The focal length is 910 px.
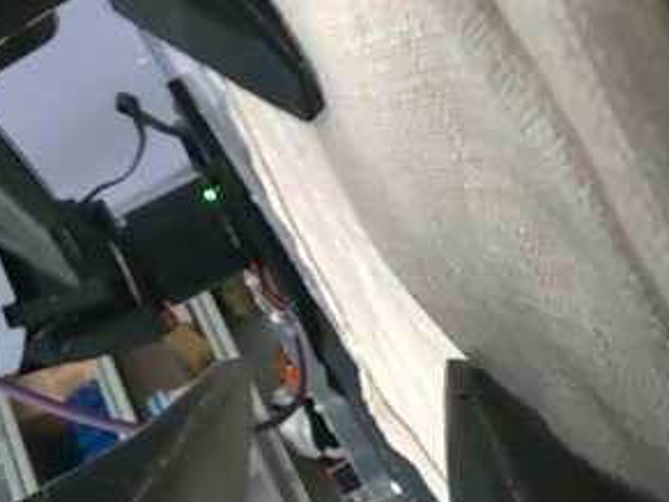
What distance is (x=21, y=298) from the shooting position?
0.471 metres

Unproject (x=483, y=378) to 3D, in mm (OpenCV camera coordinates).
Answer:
(22, 19, 130)

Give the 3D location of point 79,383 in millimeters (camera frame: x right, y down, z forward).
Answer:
(-738, 385, 2651)

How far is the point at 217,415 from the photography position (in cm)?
11.9

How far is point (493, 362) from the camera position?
0.129 m

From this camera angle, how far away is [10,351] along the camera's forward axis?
47.6cm

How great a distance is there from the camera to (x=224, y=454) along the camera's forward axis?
121 mm

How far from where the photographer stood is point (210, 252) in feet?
1.696

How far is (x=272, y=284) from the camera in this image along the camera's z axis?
53.2 cm

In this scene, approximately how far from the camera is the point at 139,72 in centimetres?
79.8

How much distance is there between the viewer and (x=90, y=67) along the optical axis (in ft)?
2.541

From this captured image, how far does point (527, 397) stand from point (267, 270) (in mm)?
399

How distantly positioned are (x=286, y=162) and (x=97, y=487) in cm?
14.8

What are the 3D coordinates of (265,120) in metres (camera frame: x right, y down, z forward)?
(-0.018, -0.034, 0.238)
